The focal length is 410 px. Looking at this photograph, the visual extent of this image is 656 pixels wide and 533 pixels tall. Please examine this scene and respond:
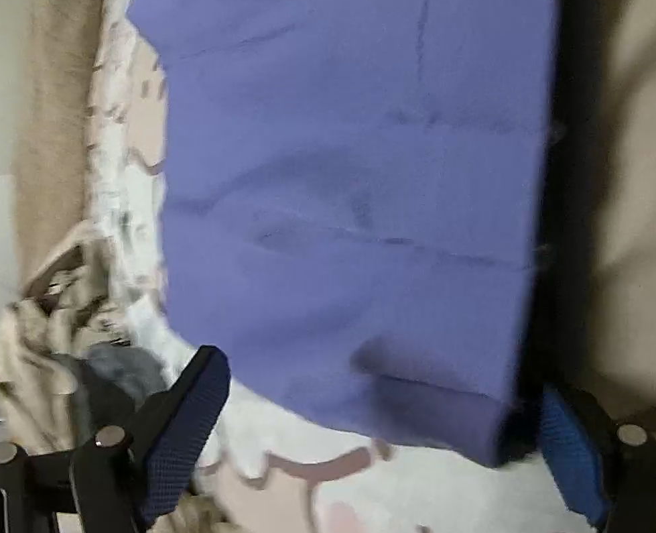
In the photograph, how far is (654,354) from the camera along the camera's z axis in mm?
81

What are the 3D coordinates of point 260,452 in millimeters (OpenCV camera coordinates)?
(-51, 137, 279)

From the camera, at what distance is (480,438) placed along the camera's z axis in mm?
107

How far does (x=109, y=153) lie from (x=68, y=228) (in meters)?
0.348

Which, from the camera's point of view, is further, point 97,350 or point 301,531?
point 97,350

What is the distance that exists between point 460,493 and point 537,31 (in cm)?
15.7

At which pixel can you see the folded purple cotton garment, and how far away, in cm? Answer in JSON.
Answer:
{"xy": [351, 102], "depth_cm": 14.9}

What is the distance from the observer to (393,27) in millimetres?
123

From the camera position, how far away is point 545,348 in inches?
4.31

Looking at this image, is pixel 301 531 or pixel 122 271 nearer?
pixel 301 531

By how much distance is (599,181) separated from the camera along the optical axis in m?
0.090

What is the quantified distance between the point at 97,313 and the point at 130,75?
35.8cm

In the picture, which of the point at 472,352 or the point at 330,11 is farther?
the point at 330,11

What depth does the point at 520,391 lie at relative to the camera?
0.339ft

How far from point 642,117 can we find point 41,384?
0.730 metres

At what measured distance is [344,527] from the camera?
19.8 centimetres

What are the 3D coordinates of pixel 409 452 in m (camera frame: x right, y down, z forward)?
(0.032, 0.077, 0.156)

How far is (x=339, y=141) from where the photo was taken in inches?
6.19
